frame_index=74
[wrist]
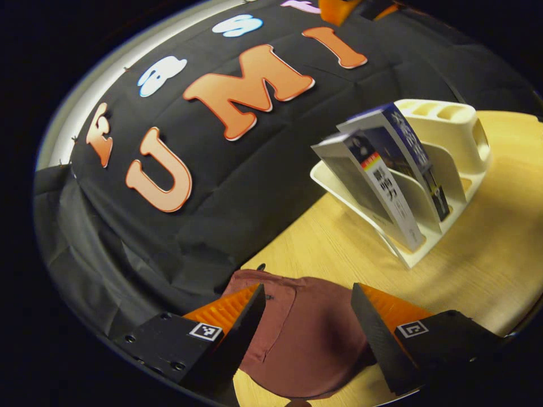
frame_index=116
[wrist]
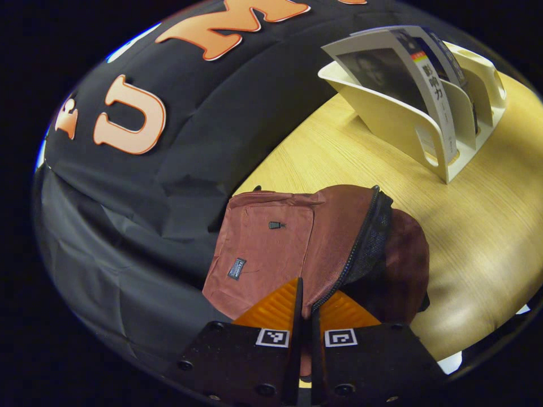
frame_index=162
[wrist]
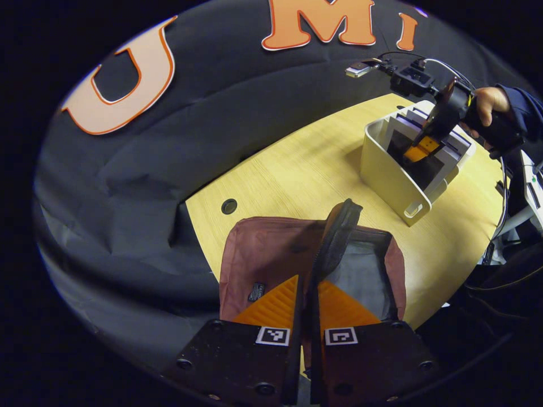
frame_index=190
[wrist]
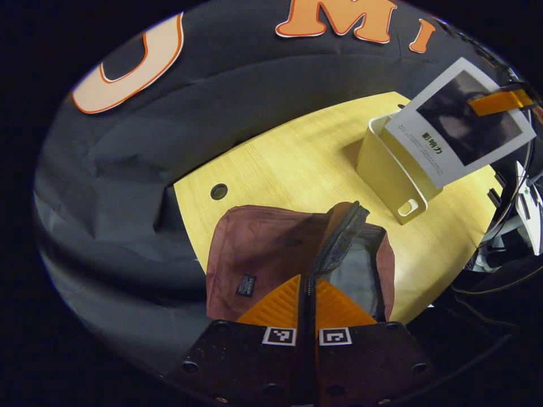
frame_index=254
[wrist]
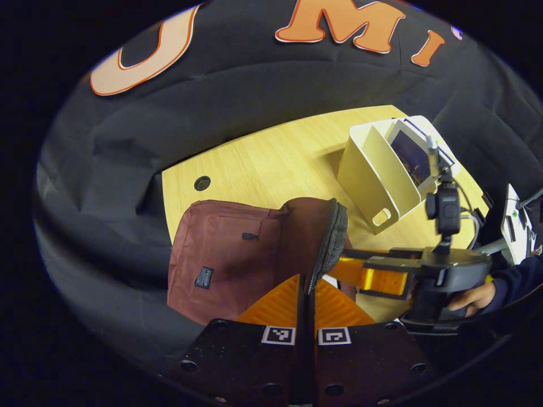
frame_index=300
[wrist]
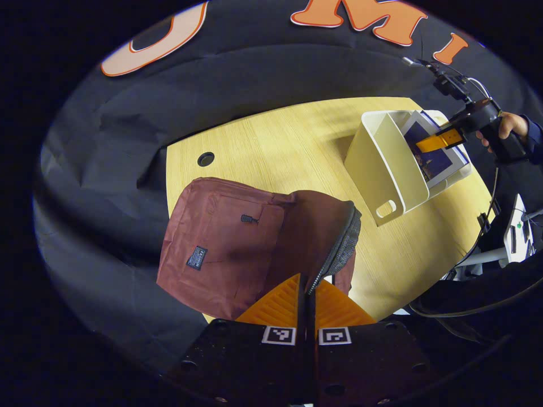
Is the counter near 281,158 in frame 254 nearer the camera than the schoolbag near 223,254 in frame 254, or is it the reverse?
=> The schoolbag
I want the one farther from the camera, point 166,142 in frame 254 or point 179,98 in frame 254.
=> Point 166,142 in frame 254
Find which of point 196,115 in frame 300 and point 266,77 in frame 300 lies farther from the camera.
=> Point 196,115 in frame 300
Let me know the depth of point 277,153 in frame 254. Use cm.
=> ~57.6 cm
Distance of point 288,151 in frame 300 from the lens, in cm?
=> ~51.0 cm
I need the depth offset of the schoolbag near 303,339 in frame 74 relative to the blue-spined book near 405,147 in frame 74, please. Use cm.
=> ~3.4 cm
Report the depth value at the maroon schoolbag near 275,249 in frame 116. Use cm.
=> ~30.5 cm
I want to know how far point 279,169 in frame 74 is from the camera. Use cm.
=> ~63.9 cm
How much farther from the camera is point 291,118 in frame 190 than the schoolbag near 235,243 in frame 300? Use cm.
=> 24.0 cm
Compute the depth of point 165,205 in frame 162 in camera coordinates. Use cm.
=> ~58.3 cm
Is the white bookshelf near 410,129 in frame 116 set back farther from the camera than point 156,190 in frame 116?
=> No
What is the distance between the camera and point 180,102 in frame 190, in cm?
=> ~31.0 cm
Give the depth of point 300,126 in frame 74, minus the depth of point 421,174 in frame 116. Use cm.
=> 35.6 cm
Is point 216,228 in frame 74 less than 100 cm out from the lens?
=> Yes
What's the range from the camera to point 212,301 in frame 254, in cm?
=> ~30.7 cm
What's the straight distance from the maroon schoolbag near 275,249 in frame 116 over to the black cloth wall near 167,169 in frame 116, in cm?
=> ~56.5 cm
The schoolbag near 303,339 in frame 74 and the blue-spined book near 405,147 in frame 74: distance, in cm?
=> ~38.1 cm
